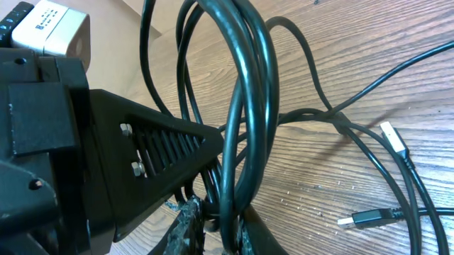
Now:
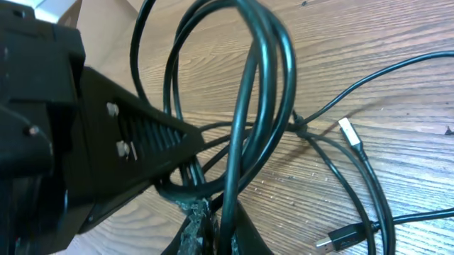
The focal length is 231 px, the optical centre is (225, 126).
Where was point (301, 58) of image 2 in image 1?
[316, 61]
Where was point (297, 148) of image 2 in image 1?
[321, 155]
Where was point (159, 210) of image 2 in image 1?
hidden
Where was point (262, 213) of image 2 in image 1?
[289, 225]
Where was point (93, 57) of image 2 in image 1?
[122, 79]
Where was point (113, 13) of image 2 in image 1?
[136, 35]
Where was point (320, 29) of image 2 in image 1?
[336, 27]
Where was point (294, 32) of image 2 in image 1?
[307, 34]
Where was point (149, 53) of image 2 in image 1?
[171, 69]
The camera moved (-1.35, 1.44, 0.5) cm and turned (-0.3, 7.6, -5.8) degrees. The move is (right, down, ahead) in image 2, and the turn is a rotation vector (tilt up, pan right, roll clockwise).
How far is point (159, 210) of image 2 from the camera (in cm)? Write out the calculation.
Match in image 1: hidden, so can't triangulate
Depth ≈ 31.0 cm
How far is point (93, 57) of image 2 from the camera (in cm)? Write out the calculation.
Match in image 1: (122, 79)
Lens distortion: small
With the camera's turn undone = (122, 79) rotated by (0.3, -7.6, 5.8) degrees = (89, 62)
Shift in y = 62 − 57 = 5 px, too small to triangulate
Depth ≈ 77.2 cm
